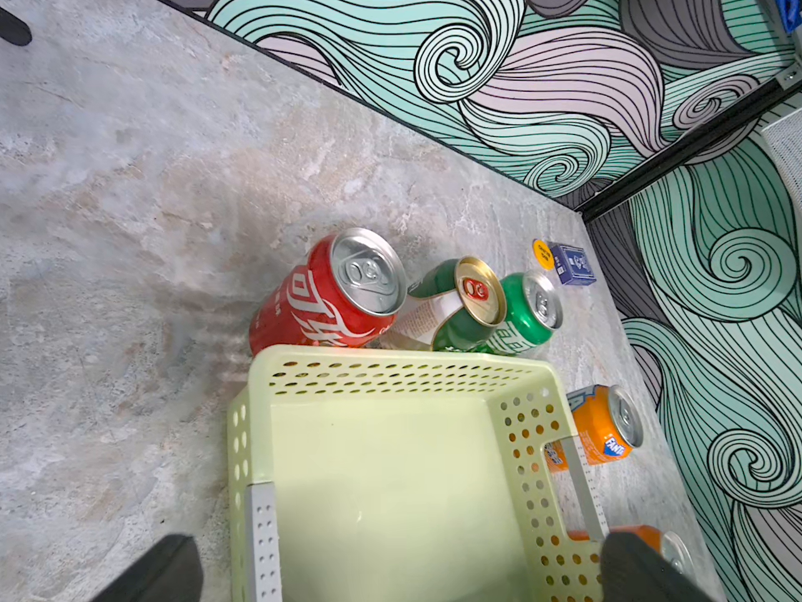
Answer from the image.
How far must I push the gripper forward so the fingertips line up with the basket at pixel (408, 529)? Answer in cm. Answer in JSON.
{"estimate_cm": 16.0}
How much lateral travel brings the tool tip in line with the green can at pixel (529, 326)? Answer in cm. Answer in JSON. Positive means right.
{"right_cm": 11.0}
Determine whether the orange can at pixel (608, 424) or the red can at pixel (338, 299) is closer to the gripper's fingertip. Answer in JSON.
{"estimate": "red can"}
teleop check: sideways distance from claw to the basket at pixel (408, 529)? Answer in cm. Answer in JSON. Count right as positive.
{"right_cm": 0.8}
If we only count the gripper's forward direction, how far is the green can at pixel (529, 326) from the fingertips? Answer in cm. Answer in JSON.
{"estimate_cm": 24.9}
